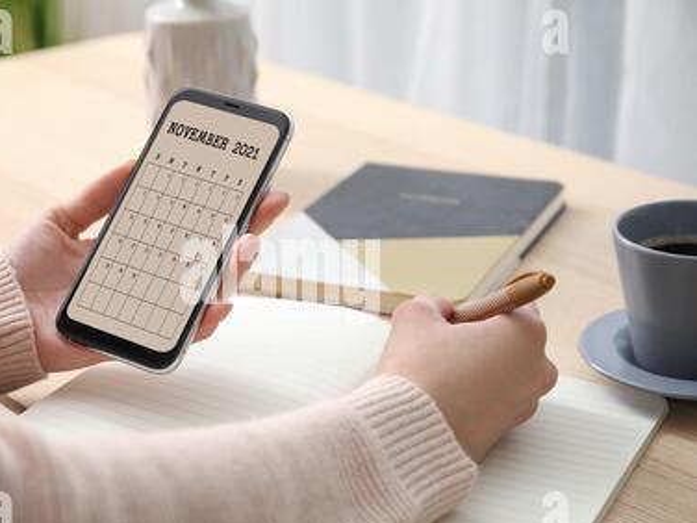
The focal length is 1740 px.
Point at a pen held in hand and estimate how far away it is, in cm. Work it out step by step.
Position in the image: (505, 297)
Edge pixels: (451, 321), (553, 277)
Size in pixels = sqrt((553 - 451)^2 + (321 - 277)^2) = 111 px
Physical size ≈ 5.5 cm
Depth = focal length * physical size / size in pixels = 1740 * 5.5 / 111 = 86.2 cm
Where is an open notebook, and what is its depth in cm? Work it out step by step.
Position in the image: (336, 364)
Edge pixels: (80, 375), (625, 475)
Size in pixels = sqrt((625 - 80)^2 + (475 - 375)^2) = 554 px
Physical size ≈ 28.2 cm
Depth = focal length * physical size / size in pixels = 1740 * 28.2 / 554 = 88.6 cm
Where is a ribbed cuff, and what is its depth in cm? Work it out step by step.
Position in the image: (416, 446)
Edge pixels: (375, 379), (453, 507)
Size in pixels = sqrt((453 - 375)^2 + (507 - 379)^2) = 150 px
Physical size ≈ 6.9 cm
Depth = focal length * physical size / size in pixels = 1740 * 6.9 / 150 = 80.0 cm
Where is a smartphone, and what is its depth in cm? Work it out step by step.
Position in the image: (175, 227)
Edge pixels: (104, 353), (245, 104)
Size in pixels = sqrt((245 - 104)^2 + (353 - 104)^2) = 286 px
Physical size ≈ 15.1 cm
Depth = focal length * physical size / size in pixels = 1740 * 15.1 / 286 = 91.9 cm
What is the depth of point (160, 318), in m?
0.900
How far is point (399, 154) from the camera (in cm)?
121.4
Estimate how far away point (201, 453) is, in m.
0.770
